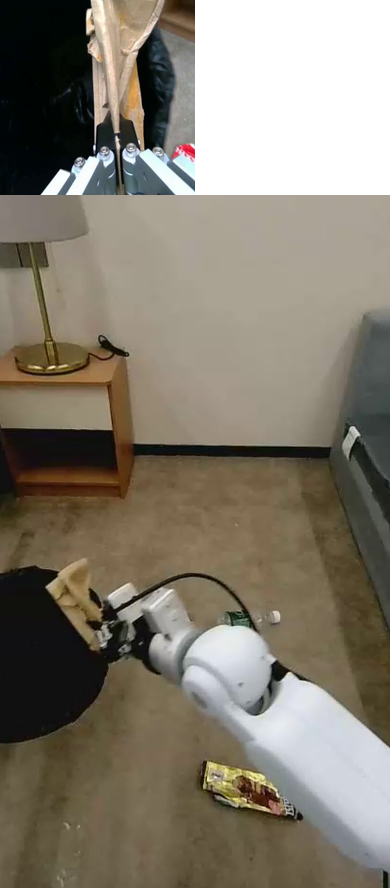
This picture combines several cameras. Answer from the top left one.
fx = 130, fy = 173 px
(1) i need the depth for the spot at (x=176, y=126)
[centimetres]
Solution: 53.3 cm.
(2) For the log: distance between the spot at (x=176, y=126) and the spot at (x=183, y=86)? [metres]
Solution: 0.209 m.
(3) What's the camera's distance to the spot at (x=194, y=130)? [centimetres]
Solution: 51.2 cm.
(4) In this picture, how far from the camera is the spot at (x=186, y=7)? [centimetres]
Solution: 98.7 cm.
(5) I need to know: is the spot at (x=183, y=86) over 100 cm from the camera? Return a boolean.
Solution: False
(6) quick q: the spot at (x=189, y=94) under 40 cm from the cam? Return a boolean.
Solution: False
